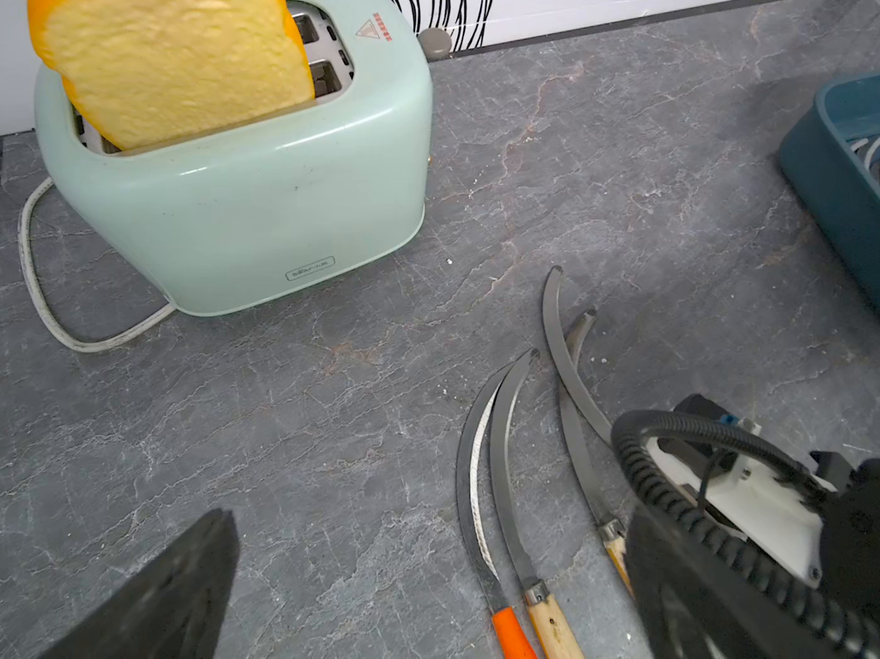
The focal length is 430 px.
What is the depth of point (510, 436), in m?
0.337
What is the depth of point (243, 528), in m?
0.298
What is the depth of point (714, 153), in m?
0.472
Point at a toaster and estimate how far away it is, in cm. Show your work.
Pixel: (246, 211)
Endpoints: (76, 210), (432, 90)
Apparent size = sqrt((432 - 76)^2 + (210 - 90)^2) = 376 px
Physical size ≈ 20.6 cm
Distance = focal length * physical size / apparent size = 430 * 20.6 / 376 = 23.6 cm
